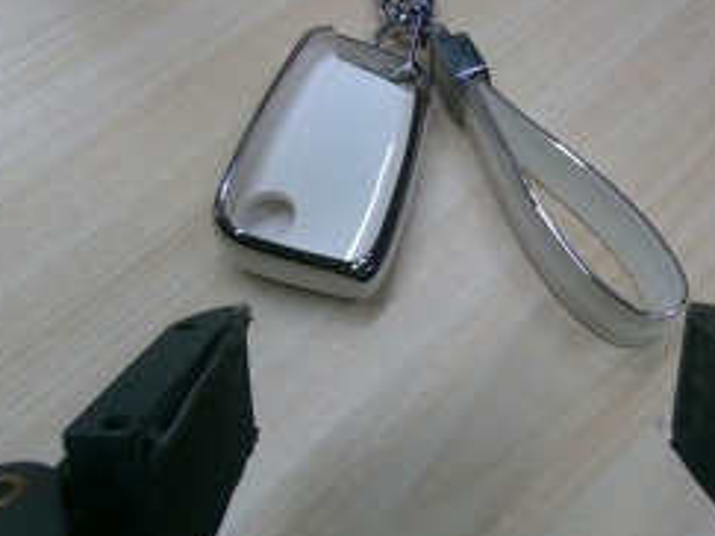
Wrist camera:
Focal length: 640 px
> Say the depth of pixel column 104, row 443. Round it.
It's about 7 cm away.
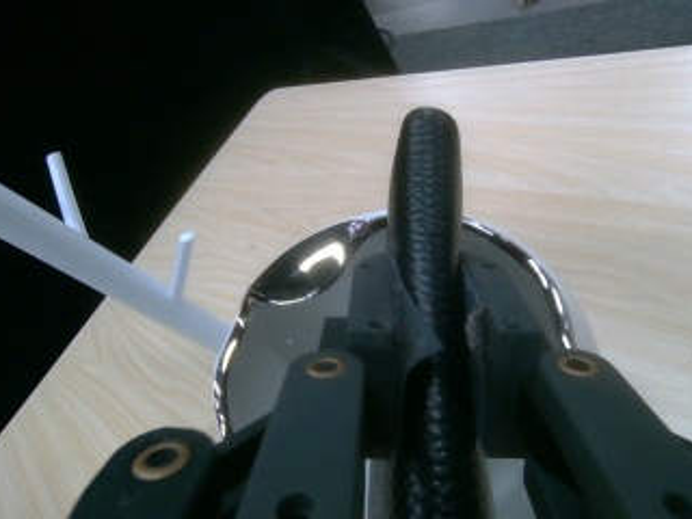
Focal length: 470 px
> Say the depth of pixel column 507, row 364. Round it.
It's about 7 cm away.
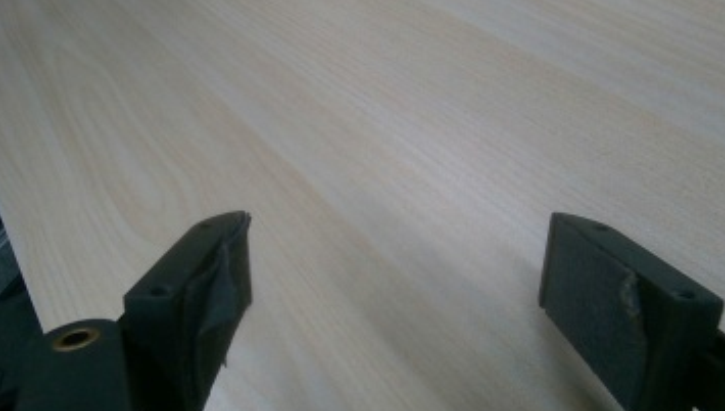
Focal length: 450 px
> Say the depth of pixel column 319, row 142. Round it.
It's about 16 cm away.
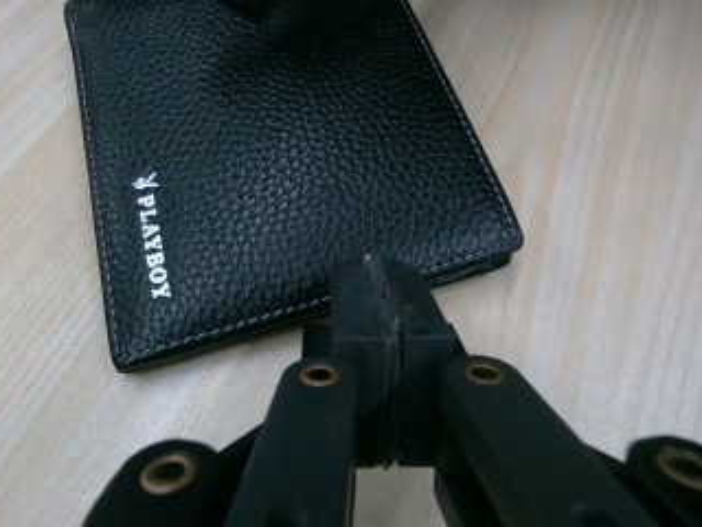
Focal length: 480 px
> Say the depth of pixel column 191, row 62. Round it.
It's about 14 cm away.
